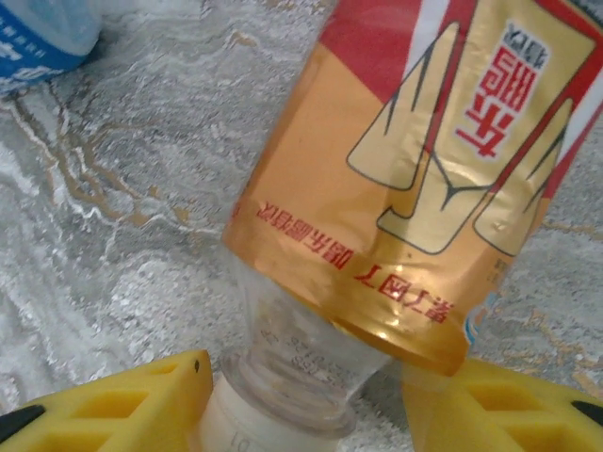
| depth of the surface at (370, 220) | 0.062 meters. |
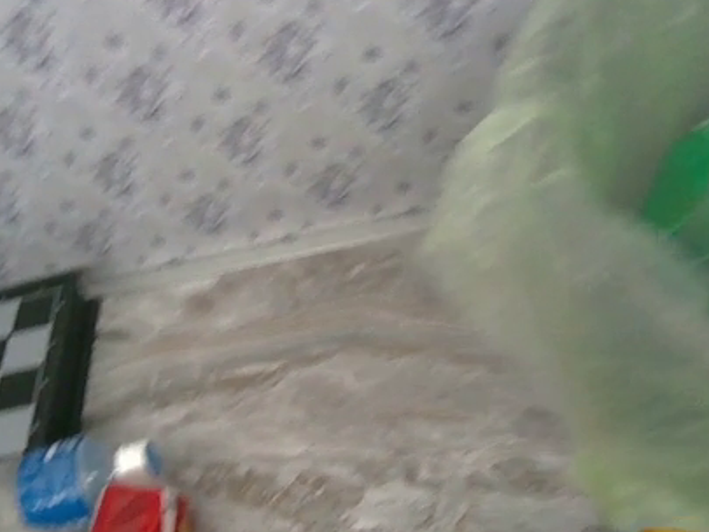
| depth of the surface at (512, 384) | 0.471 meters. |
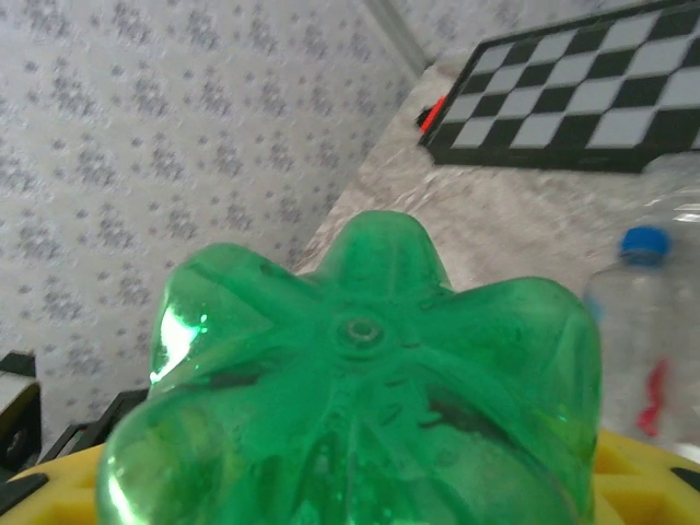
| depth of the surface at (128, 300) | 0.601 meters. |
